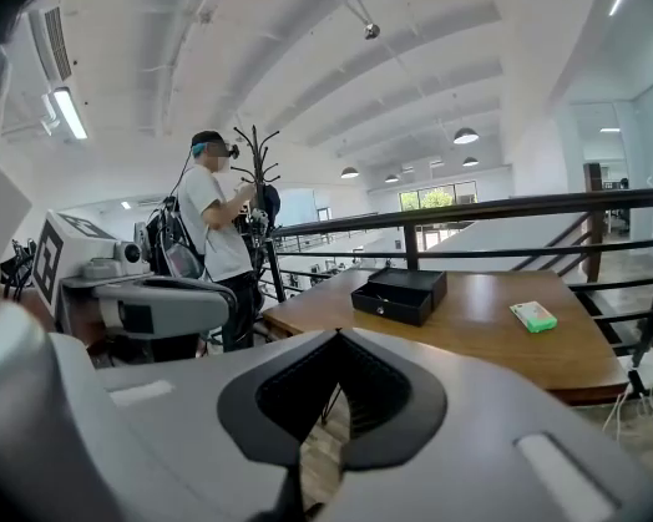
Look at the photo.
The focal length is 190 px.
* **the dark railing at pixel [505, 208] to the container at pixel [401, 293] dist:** 0.58m.
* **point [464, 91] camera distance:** 2.34m.
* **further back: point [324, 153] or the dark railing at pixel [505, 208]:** Point [324, 153].
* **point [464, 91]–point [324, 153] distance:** 4.12m.
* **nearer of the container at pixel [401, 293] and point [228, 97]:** The container at pixel [401, 293].
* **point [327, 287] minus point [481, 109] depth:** -1.76m.
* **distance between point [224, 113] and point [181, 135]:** 1.15m.
